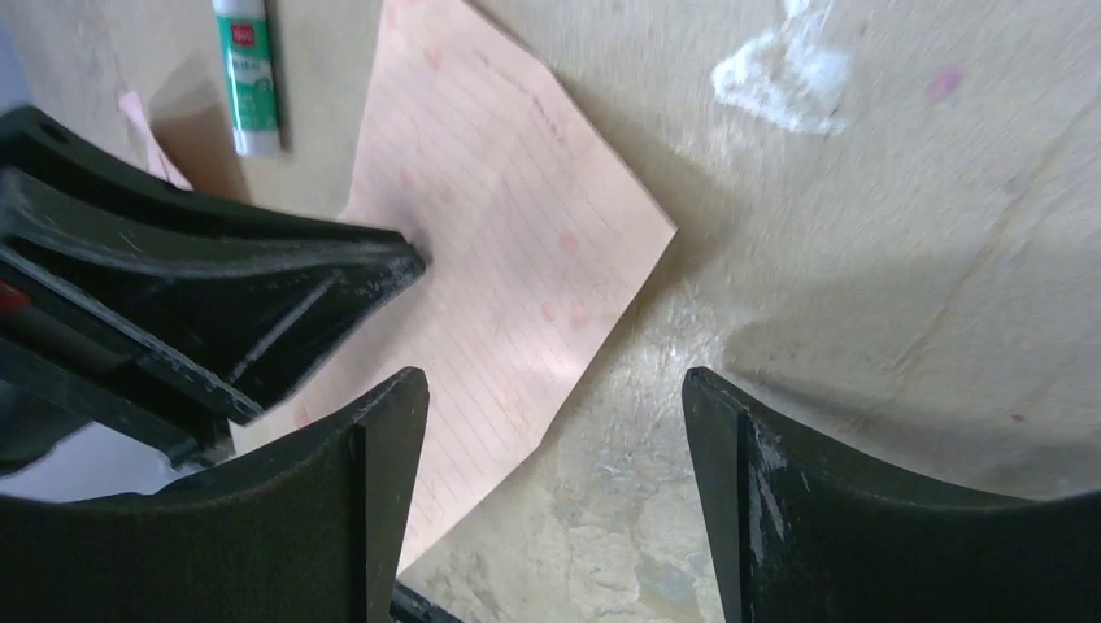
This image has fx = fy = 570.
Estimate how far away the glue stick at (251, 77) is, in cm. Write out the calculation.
Actual span: about 1.9 cm
Edge pixels: (227, 81), (273, 74)
Apparent span = sqrt((273 - 227)^2 + (81 - 74)^2) = 47 px
Distance = focal length * actual span / apparent span = 570 * 1.9 / 47 = 23.0 cm
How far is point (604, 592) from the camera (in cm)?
22.4
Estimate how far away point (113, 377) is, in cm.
16.0
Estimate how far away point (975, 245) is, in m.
0.112
